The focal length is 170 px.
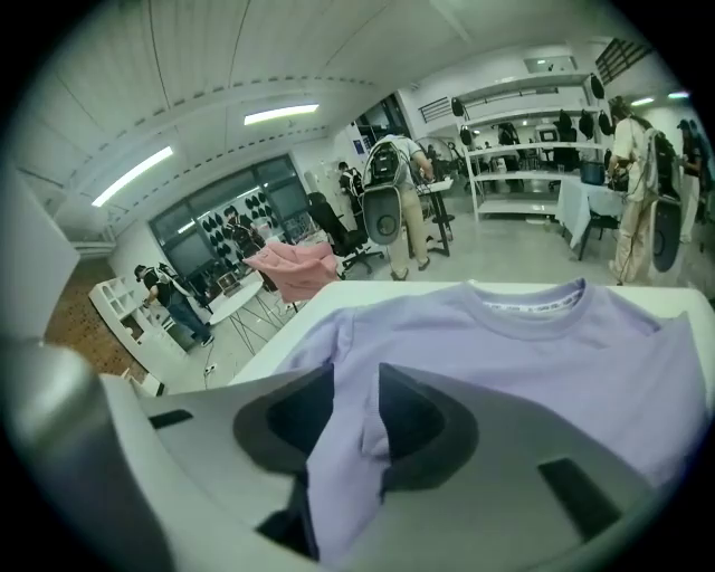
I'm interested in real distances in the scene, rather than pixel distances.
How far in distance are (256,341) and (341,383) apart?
2086 mm

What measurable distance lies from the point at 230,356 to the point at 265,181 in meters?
3.77

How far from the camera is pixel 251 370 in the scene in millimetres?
254

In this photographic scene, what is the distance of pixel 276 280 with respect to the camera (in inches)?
57.04

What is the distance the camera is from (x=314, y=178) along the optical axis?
10.922ft

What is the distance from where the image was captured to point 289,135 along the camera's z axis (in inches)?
117.36

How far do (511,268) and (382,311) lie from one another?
1694 millimetres

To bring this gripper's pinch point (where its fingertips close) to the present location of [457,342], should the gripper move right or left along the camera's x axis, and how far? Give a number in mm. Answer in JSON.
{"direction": "right", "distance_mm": 117}

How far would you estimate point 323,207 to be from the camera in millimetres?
1682

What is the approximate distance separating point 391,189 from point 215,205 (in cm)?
384.7

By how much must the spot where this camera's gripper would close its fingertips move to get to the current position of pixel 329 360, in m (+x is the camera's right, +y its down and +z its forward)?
(-0.028, 0.045, 0.100)

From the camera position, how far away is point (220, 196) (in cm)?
286.1

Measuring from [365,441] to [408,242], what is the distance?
6.597 ft

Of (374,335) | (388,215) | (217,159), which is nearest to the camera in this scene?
(374,335)

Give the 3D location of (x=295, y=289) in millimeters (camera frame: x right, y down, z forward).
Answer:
(-557, 49, 1509)

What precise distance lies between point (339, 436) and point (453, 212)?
3.60 meters

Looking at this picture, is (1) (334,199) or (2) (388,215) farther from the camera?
(1) (334,199)

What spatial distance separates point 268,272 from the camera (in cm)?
138.9

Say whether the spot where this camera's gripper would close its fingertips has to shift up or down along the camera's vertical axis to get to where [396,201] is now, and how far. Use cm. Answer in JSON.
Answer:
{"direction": "up", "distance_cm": 69.9}

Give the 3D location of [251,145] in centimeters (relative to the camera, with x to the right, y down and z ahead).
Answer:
(-218.4, -292.5, 261.7)

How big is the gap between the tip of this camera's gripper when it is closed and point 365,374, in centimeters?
8.4

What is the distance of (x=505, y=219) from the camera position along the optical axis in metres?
1.92

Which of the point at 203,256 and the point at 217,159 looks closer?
the point at 217,159

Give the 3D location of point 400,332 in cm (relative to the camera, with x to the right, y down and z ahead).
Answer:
(5.7, 6.1, 20.6)

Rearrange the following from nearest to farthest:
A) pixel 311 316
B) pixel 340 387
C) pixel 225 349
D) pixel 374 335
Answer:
pixel 340 387, pixel 374 335, pixel 311 316, pixel 225 349

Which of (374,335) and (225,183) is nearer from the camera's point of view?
(374,335)

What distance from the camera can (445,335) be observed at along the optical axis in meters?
0.17
